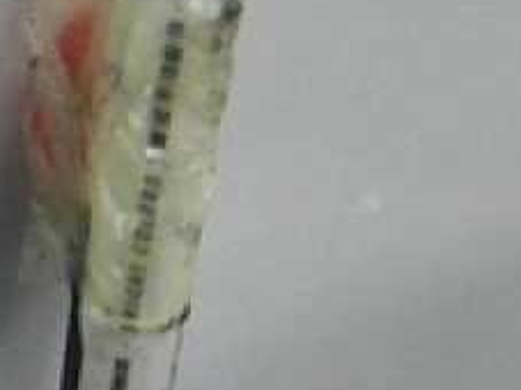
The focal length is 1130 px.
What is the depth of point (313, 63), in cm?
16.9
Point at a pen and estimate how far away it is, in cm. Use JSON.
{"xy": [150, 175], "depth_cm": 13.2}
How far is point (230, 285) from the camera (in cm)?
17.8
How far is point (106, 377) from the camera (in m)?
0.141
